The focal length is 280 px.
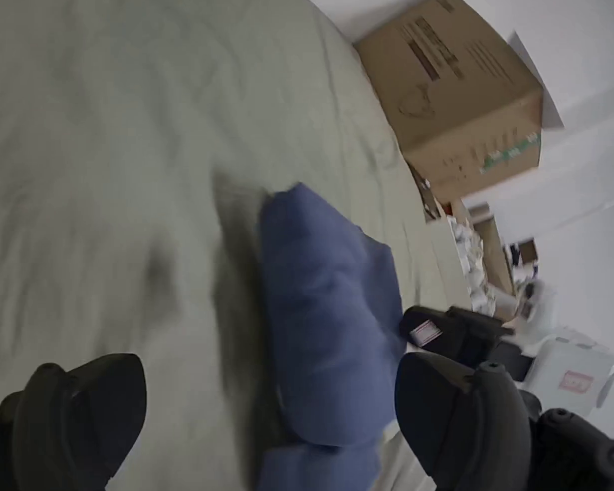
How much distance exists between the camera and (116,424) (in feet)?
0.20

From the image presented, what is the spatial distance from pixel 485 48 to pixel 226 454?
1099 millimetres

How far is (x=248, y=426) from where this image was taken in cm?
15.7

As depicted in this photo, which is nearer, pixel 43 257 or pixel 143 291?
pixel 43 257

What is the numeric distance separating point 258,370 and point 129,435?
118mm

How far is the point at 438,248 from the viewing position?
74.3 centimetres

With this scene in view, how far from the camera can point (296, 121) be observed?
326mm

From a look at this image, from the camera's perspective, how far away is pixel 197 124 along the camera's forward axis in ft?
0.65

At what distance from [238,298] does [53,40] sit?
0.764 feet

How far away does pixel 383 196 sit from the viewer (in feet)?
1.61

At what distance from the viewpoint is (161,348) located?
13.1cm

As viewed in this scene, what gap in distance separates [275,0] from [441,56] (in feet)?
1.95

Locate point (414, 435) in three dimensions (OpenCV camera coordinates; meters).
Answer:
(0.039, 0.065, 0.081)

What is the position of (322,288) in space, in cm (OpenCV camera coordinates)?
(1.0, 2.7, 17.6)

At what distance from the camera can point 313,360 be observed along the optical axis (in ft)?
0.53

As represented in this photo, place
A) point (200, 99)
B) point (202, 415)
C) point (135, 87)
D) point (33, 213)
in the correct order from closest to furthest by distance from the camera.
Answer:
point (33, 213) < point (202, 415) < point (135, 87) < point (200, 99)

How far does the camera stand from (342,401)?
155mm

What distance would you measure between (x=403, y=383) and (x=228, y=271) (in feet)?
0.42

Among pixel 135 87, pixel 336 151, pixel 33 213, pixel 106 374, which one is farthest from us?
pixel 336 151

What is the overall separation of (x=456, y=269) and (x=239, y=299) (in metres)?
0.70

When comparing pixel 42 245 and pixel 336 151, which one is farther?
pixel 336 151

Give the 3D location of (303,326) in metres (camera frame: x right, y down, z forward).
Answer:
(-0.001, 0.049, 0.169)

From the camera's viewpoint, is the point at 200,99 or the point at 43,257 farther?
the point at 200,99
